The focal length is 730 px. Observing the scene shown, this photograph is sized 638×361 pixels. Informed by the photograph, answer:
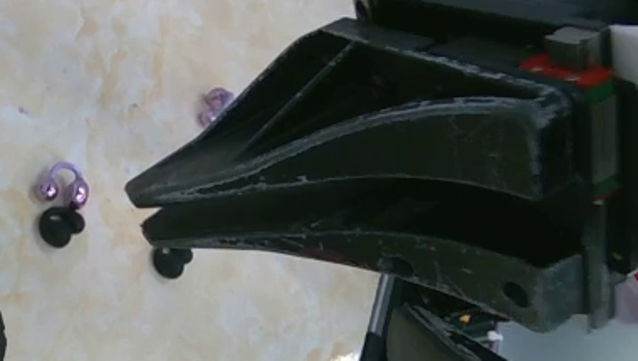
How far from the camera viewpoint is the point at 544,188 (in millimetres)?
166

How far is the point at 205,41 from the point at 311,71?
0.355m

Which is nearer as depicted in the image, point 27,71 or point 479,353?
point 479,353

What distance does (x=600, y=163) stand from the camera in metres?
0.166

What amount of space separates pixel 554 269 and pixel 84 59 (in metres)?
0.353

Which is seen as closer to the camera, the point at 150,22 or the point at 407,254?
the point at 407,254

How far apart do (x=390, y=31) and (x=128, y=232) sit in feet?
0.898

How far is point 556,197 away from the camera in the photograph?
0.582 ft

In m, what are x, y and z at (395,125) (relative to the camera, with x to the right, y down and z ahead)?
(0.017, -0.013, 0.178)

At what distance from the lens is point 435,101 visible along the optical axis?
6.84 inches

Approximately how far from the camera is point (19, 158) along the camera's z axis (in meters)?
0.389

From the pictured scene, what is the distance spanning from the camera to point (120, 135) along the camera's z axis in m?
0.450

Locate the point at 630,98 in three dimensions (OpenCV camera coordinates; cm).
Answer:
(6.3, -1.6, 16.4)

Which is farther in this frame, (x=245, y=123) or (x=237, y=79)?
(x=237, y=79)

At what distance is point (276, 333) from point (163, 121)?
0.163 meters

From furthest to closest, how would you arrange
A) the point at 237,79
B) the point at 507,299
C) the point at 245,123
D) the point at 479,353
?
the point at 237,79, the point at 245,123, the point at 507,299, the point at 479,353

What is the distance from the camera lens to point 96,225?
414 millimetres

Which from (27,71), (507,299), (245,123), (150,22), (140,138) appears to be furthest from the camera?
(150,22)

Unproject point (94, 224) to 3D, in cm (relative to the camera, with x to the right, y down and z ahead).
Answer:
(-13.2, 2.5, 41.2)

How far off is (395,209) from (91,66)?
30.7 centimetres

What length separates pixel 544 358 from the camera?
75.0 cm

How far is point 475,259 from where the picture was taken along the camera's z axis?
189 mm

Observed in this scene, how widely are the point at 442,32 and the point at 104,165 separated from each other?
28.6 centimetres
